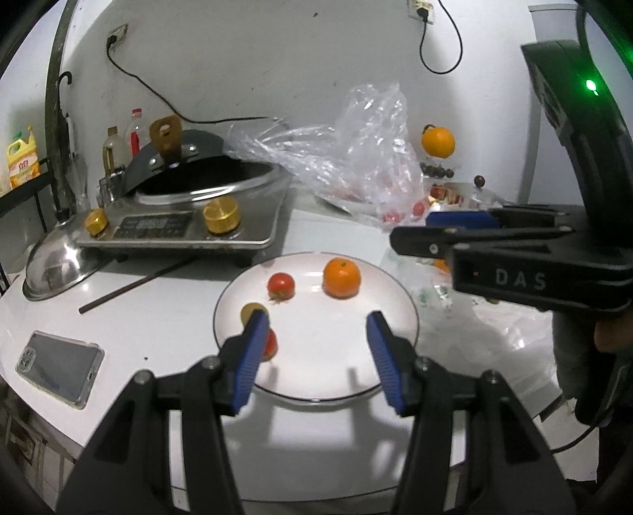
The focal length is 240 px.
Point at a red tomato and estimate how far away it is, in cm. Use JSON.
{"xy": [280, 286], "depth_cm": 23.5}
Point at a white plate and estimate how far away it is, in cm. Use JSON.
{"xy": [316, 376], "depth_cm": 17.1}
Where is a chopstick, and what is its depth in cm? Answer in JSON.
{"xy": [135, 284], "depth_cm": 25.6}
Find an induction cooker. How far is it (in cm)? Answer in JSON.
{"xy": [186, 222], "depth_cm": 25.8}
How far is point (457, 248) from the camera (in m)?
0.078
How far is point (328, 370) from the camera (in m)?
0.176
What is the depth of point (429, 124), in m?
0.562
